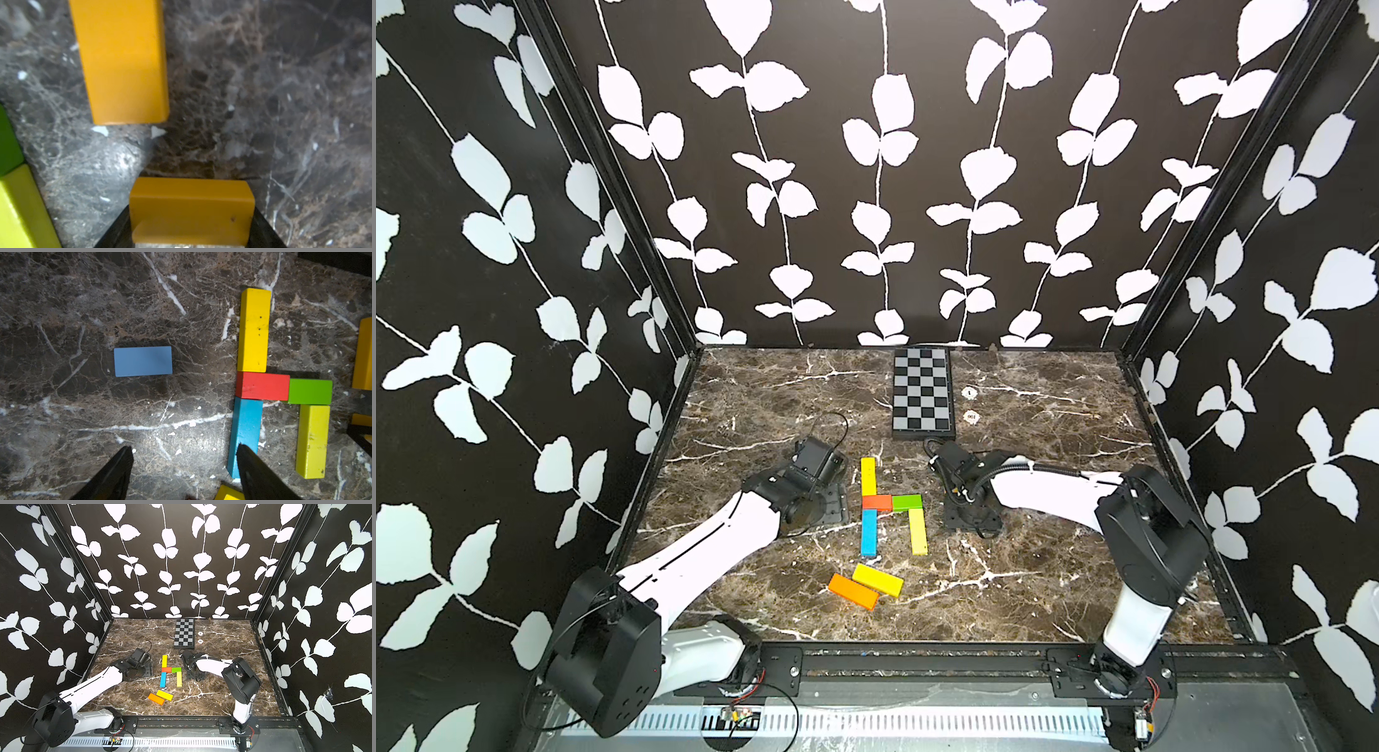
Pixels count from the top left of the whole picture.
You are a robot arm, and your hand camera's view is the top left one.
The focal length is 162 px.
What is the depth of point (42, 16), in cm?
6.7
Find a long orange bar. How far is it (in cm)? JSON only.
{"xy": [119, 44], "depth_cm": 5.7}
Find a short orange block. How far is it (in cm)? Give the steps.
Location: (191, 199)
Endpoints: (130, 210), (253, 213)
Size in pixels = √((253 - 130)² + (213 - 210)²) = 123 px
True size ≈ 6.0 cm
Distance from the camera = focal length · true size / size in pixels = 162 · 6.0 / 123 = 7.9 cm
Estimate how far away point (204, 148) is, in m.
0.085
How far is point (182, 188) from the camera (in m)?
0.082
